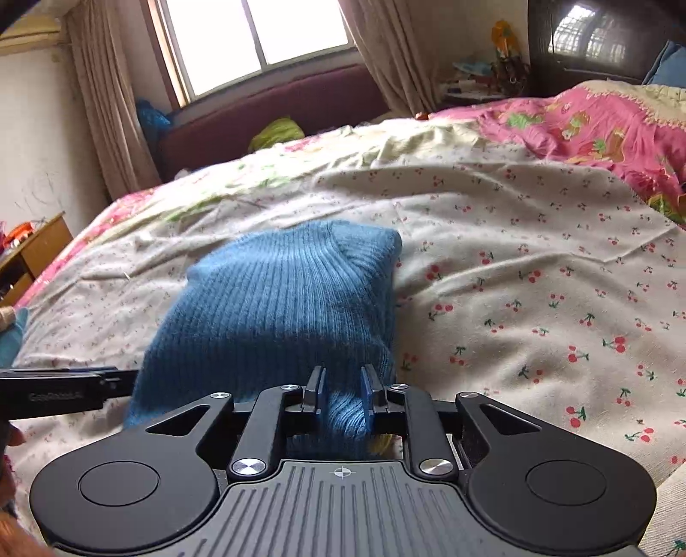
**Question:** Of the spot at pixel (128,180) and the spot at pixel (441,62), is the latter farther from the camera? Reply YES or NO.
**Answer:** NO.

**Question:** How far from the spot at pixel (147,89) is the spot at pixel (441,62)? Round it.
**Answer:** 2.1 meters.

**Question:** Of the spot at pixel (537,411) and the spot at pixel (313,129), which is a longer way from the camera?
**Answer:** The spot at pixel (313,129).

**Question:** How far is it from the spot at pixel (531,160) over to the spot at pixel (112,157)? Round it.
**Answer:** 2.6 meters.

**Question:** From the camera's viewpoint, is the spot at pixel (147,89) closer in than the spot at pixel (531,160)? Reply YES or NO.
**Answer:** NO.

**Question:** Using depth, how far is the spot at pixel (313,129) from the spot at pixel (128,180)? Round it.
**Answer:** 1.4 meters.

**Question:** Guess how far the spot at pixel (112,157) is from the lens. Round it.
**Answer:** 1.8 meters.

